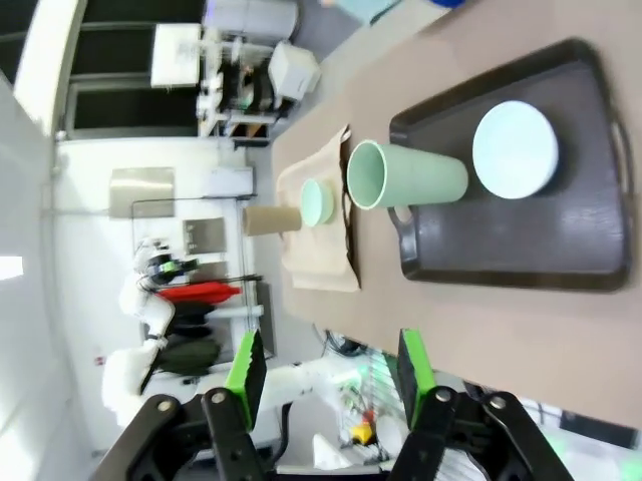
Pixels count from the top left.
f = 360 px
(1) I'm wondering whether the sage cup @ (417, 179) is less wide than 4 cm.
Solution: no
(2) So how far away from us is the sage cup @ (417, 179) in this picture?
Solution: Approximately 44 cm.
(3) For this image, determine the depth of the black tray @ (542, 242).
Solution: Roughly 40 cm from the viewpoint.
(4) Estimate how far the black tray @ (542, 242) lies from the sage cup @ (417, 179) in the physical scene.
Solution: approx 18 cm
